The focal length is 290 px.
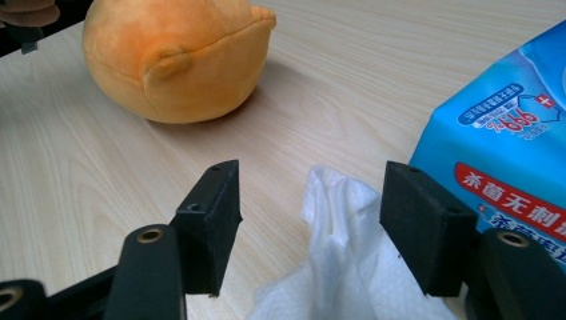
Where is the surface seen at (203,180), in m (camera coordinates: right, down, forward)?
(-0.024, 0.006, 0.087)

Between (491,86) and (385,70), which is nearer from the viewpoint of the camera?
(491,86)

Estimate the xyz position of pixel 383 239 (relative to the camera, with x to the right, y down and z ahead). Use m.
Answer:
(0.051, 0.040, 0.146)

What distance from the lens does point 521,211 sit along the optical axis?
0.103 m

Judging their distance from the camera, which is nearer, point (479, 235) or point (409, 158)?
point (479, 235)

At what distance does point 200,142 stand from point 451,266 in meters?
0.201

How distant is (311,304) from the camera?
0.425 feet

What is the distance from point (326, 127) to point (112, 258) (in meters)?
0.167

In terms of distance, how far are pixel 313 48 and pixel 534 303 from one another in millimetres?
284

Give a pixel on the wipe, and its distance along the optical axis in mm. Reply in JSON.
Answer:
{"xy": [347, 266], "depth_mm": 135}

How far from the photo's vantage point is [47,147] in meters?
0.270

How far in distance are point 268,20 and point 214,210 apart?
0.172 meters

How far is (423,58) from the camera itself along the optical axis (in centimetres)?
25.1

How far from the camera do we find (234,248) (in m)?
0.168

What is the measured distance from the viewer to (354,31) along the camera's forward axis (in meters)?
0.304

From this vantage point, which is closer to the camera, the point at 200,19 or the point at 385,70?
the point at 200,19

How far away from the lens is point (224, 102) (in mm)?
213

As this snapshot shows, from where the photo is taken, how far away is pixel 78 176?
235 mm
